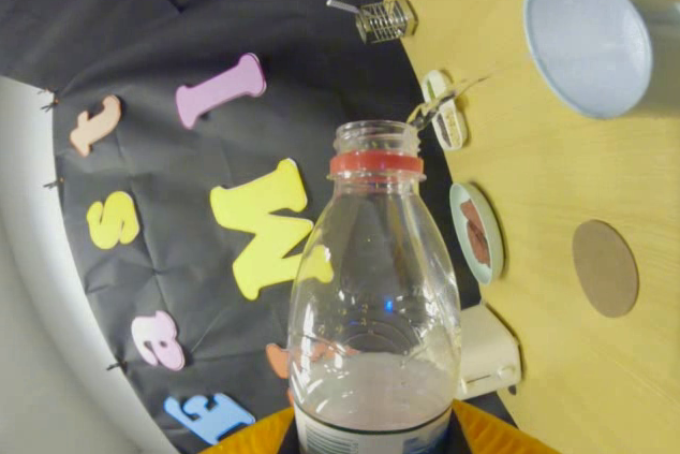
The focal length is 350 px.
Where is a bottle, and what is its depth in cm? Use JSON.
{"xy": [374, 310], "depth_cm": 9.8}
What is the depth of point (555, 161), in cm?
34.3
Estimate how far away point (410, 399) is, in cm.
9.9
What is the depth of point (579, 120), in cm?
27.0
